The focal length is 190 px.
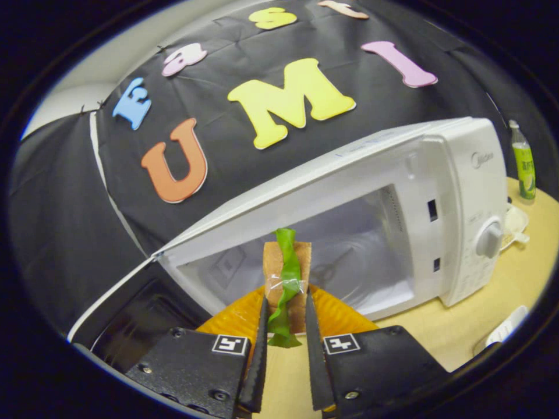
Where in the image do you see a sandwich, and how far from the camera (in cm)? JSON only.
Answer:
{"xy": [287, 279], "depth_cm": 12.1}

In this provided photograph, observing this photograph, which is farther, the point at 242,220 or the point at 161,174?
the point at 161,174

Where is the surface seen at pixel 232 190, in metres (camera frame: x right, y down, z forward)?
(-0.158, -0.074, 0.601)

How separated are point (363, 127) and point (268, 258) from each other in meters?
0.55

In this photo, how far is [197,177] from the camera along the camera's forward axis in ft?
1.88

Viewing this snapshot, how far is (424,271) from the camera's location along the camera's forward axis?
0.503 feet

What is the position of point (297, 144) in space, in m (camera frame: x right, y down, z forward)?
(0.055, -0.231, 0.547)

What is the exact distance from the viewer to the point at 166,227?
23.62 inches

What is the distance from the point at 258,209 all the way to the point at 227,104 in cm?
58.5

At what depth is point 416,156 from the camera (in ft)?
0.37

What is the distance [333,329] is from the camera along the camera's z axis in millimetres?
75

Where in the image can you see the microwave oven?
(371, 221)

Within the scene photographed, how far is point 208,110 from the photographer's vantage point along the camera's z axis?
0.53 metres

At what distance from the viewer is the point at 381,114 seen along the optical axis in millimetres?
442

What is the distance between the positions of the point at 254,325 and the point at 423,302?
9.52 inches

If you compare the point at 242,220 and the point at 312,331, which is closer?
the point at 312,331

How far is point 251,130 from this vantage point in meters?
0.56

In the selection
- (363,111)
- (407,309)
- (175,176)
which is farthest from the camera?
(175,176)

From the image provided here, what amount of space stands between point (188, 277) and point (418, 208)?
10.69 inches
